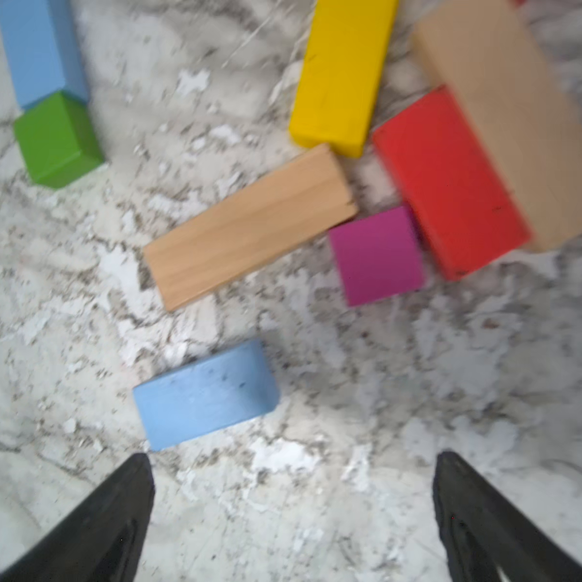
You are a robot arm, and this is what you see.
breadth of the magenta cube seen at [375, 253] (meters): 0.031
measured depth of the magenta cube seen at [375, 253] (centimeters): 12.4
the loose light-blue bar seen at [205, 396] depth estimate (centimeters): 14.0
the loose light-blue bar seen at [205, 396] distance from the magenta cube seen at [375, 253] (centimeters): 8.9
